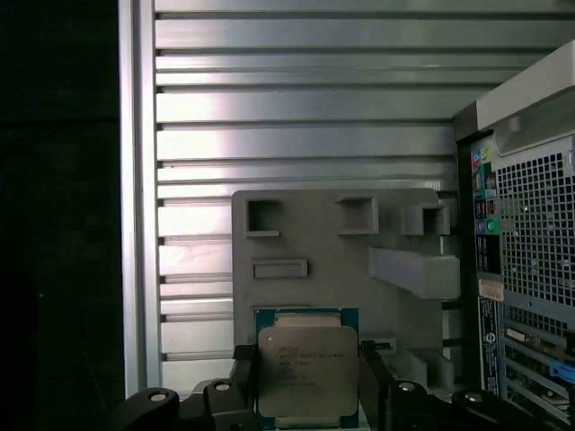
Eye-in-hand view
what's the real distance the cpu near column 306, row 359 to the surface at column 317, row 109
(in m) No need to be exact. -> 0.29 metres
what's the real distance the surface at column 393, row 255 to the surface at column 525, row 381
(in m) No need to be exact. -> 0.17 metres
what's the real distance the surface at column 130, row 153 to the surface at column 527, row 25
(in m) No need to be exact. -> 0.46 metres
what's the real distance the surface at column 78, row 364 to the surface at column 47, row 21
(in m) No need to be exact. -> 1.16 metres
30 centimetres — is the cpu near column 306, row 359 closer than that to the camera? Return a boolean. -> true
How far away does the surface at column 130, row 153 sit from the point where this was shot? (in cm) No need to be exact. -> 37 centimetres
